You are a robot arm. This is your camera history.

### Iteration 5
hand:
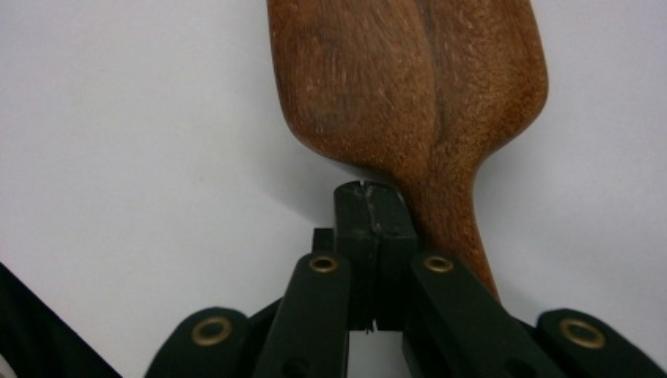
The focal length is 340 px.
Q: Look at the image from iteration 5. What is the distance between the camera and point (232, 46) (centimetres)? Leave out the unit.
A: 15.0

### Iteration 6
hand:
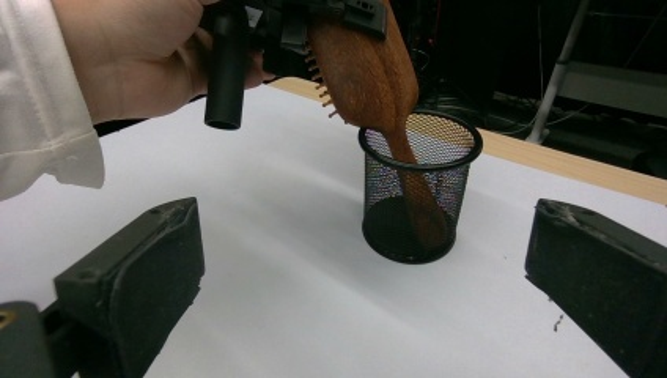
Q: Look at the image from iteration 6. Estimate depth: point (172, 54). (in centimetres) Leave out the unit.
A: 20.9
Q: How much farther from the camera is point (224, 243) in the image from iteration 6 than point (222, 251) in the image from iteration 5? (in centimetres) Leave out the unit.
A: 18.5
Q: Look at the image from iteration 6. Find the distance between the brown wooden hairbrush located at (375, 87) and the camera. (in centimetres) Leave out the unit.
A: 24.7
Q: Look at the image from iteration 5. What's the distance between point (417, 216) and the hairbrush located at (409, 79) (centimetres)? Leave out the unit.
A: 3.2
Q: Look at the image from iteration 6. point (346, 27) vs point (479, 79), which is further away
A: point (479, 79)
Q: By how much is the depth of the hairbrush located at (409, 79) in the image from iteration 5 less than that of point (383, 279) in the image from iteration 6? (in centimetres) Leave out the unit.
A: 18.8
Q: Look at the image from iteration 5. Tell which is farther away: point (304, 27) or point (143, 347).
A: point (143, 347)
